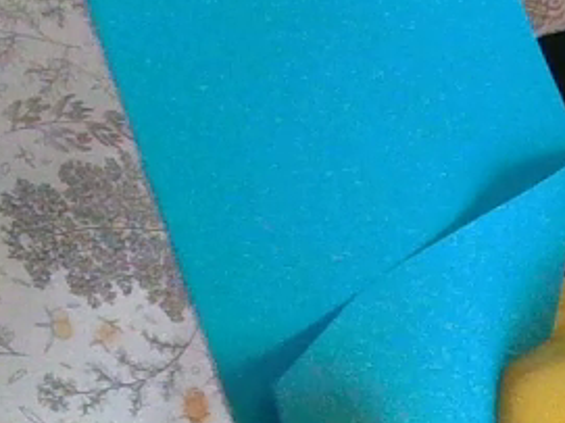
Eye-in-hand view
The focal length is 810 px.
> Please verify whether the lens is less than 20 cm from the spot at (524,246).
yes
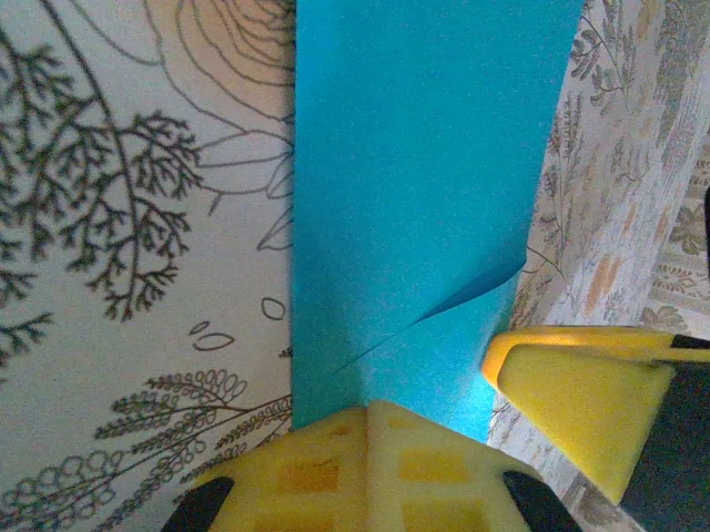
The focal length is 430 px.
> Please verify whether the lens is less than 4 cm from the spot at (408,41).
no
